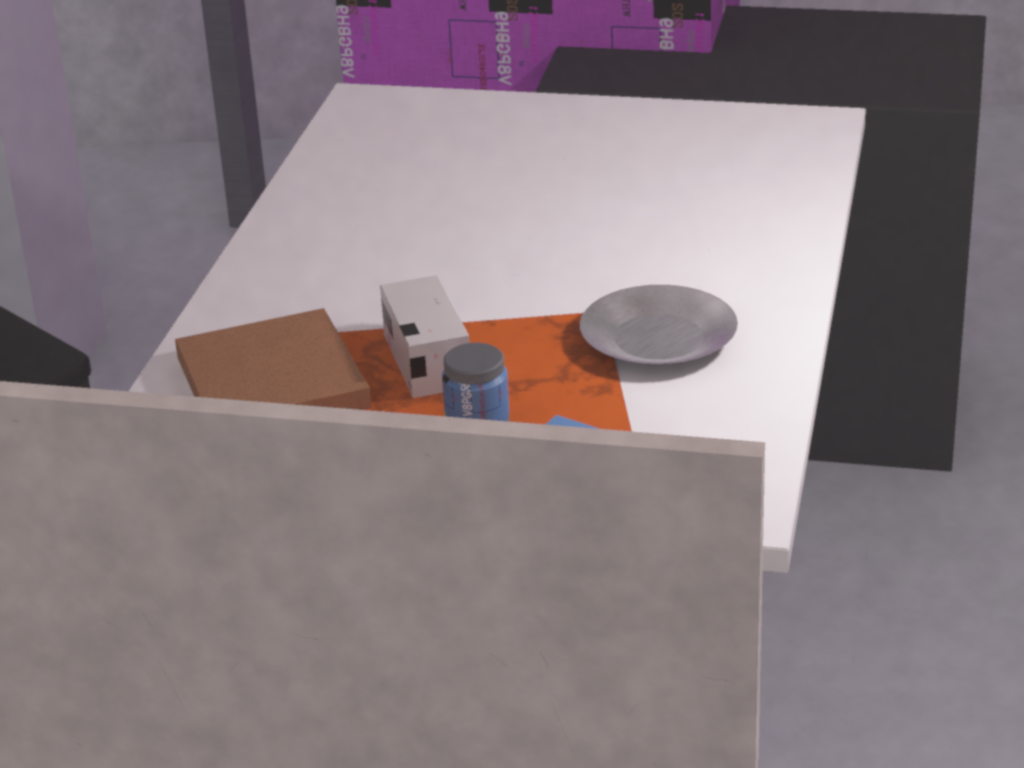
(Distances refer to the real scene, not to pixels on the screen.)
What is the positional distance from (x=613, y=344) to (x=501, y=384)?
0.763ft

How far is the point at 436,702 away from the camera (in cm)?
172.9

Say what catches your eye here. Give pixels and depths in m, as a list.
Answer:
- box (420, 331): 2.274 m

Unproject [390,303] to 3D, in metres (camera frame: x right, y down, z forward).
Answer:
(-0.132, -0.087, 2.328)

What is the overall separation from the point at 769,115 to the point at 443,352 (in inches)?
30.85

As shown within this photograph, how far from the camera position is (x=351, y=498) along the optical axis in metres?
1.637

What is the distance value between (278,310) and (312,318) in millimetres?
87

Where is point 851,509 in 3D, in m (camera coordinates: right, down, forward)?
(0.578, 0.214, 3.661)

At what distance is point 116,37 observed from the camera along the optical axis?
488.6 cm

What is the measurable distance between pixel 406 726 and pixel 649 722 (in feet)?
0.665

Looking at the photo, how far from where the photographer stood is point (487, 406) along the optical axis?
7.076ft

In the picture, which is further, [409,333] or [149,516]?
[409,333]

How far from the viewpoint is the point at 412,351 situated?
2.255m

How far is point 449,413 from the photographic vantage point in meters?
2.175

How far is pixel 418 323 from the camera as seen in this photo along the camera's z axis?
2.288 metres

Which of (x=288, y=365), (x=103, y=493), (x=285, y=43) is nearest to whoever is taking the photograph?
(x=103, y=493)

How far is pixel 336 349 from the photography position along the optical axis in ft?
7.637

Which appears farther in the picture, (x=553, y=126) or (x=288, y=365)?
(x=553, y=126)
